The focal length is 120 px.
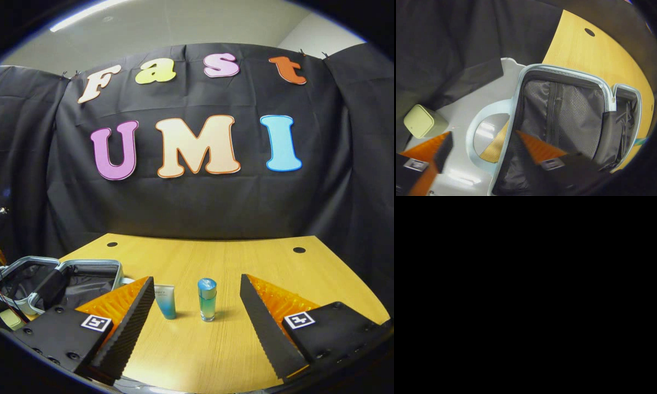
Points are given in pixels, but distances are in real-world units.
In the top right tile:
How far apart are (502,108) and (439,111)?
2.960 ft

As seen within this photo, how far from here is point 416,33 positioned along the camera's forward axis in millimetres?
220

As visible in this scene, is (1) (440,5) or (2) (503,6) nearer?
(1) (440,5)

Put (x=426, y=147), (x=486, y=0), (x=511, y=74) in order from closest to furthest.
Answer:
(x=426, y=147) < (x=486, y=0) < (x=511, y=74)

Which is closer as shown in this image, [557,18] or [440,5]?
[440,5]

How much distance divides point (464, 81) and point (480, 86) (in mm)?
163

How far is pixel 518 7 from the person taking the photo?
50.6 cm

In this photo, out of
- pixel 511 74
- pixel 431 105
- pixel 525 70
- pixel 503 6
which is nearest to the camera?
pixel 525 70

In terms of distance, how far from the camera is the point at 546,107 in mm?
240

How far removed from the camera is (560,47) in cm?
34.6

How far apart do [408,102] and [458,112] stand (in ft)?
1.549

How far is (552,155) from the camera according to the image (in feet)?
0.314

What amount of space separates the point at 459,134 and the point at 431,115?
340 mm

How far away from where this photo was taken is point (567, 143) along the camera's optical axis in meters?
0.219

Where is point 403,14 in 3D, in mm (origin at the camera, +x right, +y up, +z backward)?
(-313, 269, -119)

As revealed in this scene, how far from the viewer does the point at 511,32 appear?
73.1cm

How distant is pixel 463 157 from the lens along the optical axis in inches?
29.44

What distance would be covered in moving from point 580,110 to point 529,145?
0.174m

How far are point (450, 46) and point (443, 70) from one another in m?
0.160

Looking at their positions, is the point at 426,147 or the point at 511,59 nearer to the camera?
the point at 426,147

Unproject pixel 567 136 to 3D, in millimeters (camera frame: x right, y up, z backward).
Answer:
(88, -86, -225)

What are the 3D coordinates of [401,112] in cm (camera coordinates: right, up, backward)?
(-62.4, -11.5, -37.2)

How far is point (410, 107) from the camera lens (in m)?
0.448
